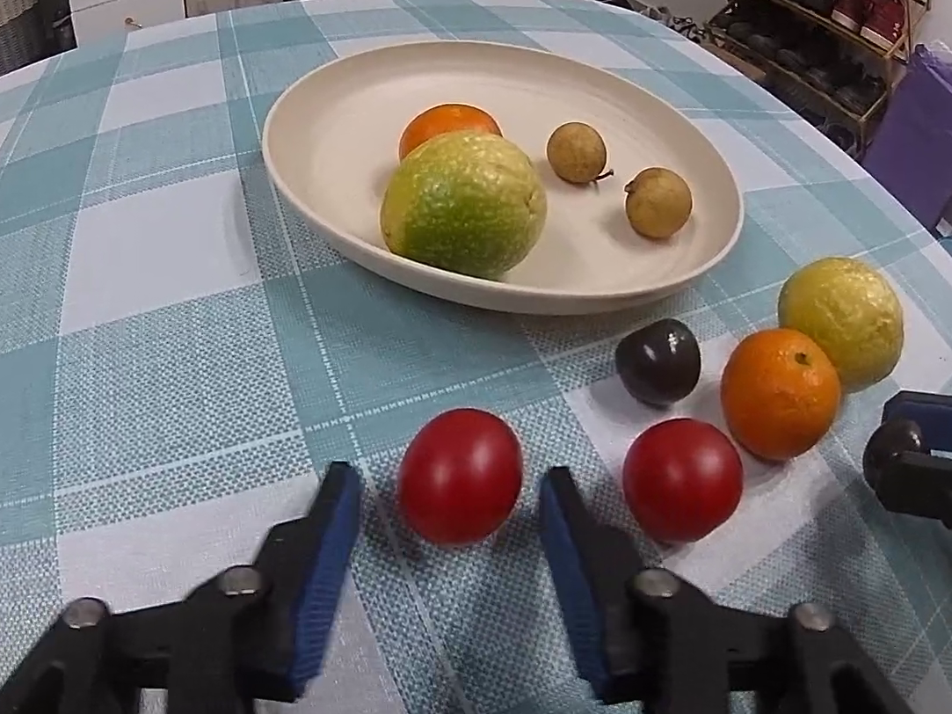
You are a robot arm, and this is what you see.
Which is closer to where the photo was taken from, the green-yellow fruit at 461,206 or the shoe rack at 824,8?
green-yellow fruit
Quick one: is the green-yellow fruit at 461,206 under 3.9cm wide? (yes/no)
no
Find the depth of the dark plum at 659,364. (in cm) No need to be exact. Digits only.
17
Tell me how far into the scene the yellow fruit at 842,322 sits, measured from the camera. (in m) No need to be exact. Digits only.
0.16
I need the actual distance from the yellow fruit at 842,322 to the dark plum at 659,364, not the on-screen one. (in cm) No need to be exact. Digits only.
8
